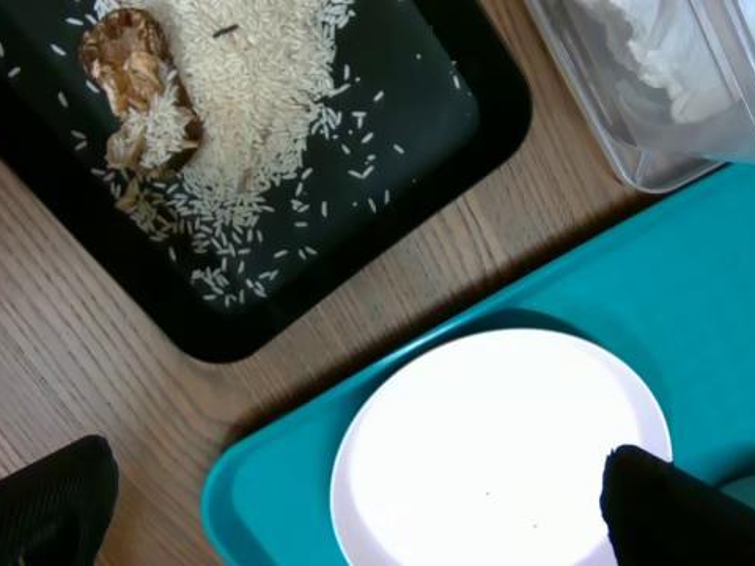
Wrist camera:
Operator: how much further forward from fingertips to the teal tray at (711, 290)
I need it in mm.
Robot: Something like 177 mm.
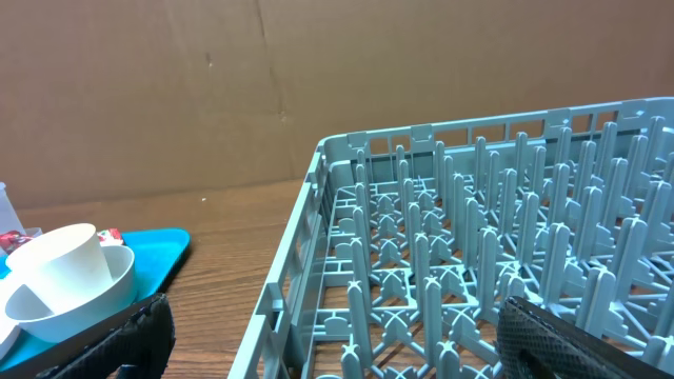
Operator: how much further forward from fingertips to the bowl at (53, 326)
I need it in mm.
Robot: Something like 163 mm.
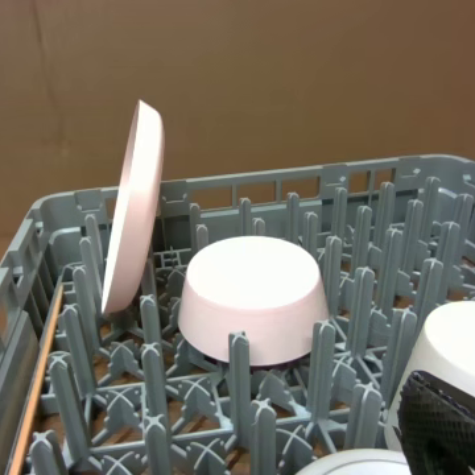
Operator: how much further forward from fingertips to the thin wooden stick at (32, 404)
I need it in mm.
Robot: Something like 154 mm.
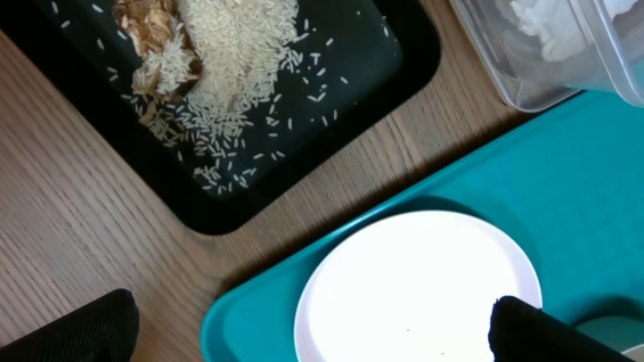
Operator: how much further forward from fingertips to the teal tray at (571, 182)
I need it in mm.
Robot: Something like 175 mm.
